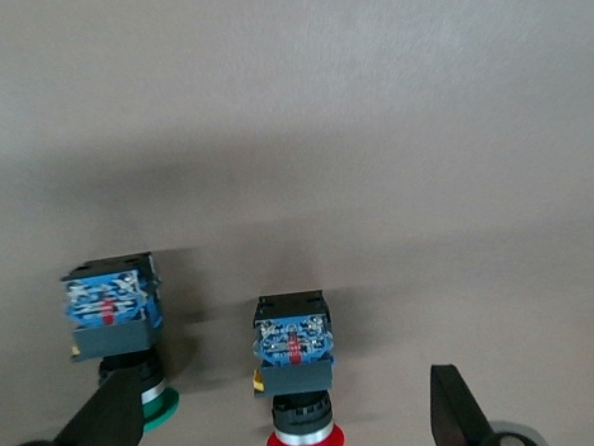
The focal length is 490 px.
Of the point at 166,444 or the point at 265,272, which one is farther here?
the point at 166,444

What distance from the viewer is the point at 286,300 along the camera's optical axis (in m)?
0.244

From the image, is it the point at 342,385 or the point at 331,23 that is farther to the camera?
the point at 342,385

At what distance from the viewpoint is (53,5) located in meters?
0.216

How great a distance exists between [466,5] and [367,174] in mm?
90

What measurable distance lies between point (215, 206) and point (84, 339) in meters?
0.083

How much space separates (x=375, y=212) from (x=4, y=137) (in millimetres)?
178

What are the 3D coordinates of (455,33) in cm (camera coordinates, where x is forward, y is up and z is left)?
(21.8, 8.7, -7.3)

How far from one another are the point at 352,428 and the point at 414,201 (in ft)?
0.424

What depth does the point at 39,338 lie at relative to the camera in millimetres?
256

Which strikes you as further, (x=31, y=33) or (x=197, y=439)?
(x=197, y=439)

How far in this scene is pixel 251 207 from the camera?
9.43 inches

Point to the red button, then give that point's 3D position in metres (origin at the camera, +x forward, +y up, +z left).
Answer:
(296, 385), at (0.233, -0.075, 0.000)

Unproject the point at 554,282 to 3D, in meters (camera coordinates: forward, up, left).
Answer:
(0.249, -0.031, -0.133)

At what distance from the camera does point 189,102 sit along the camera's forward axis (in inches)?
8.93

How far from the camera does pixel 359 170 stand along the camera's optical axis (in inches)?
9.24

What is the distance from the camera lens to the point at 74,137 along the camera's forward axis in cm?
23.1

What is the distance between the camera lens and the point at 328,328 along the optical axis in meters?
0.232
